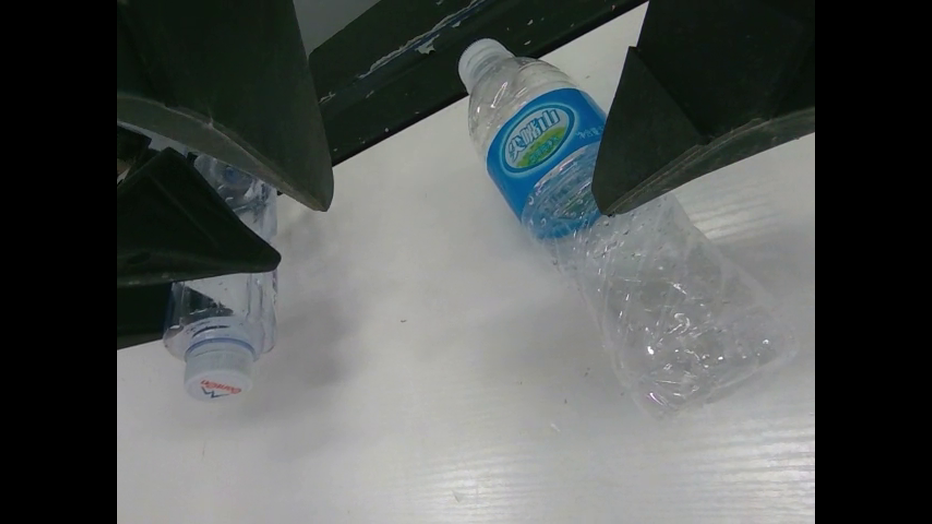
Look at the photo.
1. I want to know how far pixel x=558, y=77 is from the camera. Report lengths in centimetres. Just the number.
22.6
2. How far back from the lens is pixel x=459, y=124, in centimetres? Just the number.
32.4
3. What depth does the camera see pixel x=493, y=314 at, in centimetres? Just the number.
27.4
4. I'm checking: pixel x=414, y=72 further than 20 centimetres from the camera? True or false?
true
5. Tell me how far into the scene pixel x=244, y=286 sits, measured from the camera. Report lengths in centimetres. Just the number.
25.1
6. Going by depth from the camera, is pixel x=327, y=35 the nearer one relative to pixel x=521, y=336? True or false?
false
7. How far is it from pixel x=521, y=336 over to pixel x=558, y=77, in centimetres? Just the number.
13.5
